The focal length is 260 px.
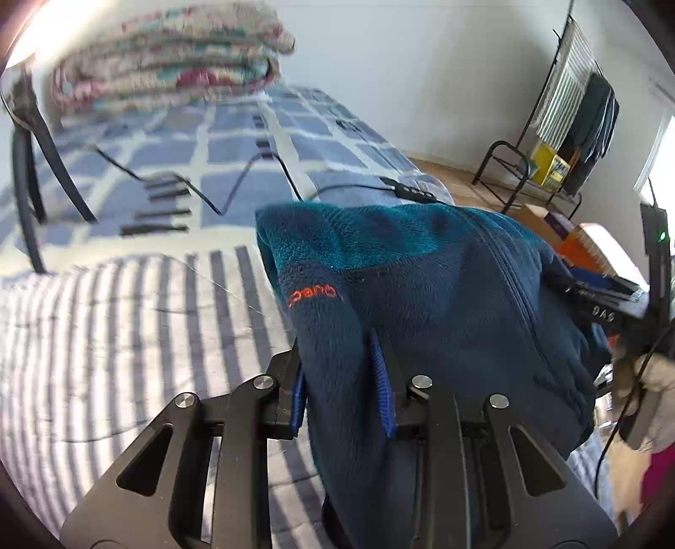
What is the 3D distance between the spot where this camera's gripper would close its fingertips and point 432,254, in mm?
75

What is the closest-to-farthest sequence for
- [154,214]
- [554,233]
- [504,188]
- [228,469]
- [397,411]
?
[228,469], [397,411], [154,214], [554,233], [504,188]

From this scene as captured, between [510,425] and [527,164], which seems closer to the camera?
[510,425]

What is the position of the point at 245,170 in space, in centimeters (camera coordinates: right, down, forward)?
(-14.4, -15.1, 36.9)

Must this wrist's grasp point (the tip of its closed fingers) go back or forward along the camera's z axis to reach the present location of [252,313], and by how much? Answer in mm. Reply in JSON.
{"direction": "forward", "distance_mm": 55}

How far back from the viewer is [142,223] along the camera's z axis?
0.782 ft

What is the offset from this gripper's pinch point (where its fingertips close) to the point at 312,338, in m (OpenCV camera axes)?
(-0.008, -0.010, -0.042)

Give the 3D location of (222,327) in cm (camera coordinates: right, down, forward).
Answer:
(-8.1, 4.3, 16.8)

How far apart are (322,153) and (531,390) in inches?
19.02

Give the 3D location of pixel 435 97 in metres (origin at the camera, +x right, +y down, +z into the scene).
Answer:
(0.577, -0.998, 1.218)

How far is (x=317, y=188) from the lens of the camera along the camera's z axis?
361 mm

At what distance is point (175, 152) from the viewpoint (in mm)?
380

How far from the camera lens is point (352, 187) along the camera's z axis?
1.210 ft

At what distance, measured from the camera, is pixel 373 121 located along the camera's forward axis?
1264 millimetres

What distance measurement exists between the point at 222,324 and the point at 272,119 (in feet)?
1.942

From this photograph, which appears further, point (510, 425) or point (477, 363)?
point (477, 363)

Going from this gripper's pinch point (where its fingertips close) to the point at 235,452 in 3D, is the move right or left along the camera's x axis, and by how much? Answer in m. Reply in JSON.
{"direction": "left", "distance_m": 0.024}

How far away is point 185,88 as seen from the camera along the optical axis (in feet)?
1.711

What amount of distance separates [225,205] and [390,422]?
0.988 ft

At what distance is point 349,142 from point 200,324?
1.714 feet

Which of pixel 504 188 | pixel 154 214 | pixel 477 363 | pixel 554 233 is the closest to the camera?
pixel 477 363

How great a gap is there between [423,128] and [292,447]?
5.424 ft

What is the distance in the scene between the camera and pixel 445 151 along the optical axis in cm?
151.7

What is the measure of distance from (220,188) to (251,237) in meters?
0.127

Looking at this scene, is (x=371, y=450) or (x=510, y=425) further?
(x=371, y=450)

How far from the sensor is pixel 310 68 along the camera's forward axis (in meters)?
0.970

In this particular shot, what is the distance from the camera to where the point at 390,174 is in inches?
17.34
